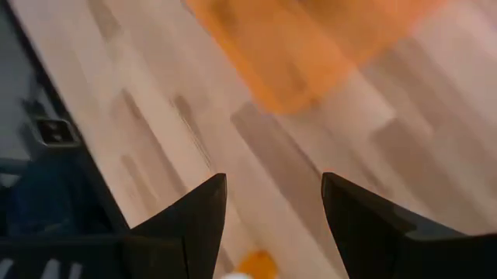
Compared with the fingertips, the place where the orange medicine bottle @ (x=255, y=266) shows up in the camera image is lower.
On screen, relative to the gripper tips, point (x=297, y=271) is lower.
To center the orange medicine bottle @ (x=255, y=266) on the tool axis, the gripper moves 1.0 cm to the left and 15.5 cm down.
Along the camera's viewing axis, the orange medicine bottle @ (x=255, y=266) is 25.6 cm out.
